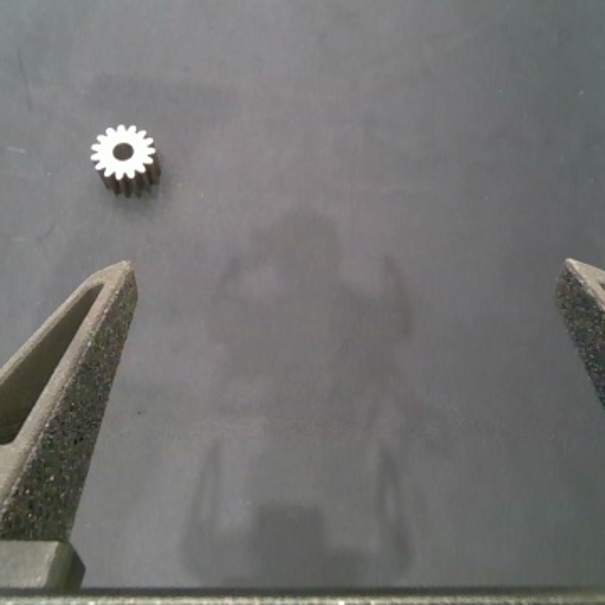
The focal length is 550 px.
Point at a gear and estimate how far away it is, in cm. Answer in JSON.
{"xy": [126, 158], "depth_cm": 37.7}
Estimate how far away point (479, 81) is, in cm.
43.9
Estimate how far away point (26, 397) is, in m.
0.092
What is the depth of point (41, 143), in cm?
39.6
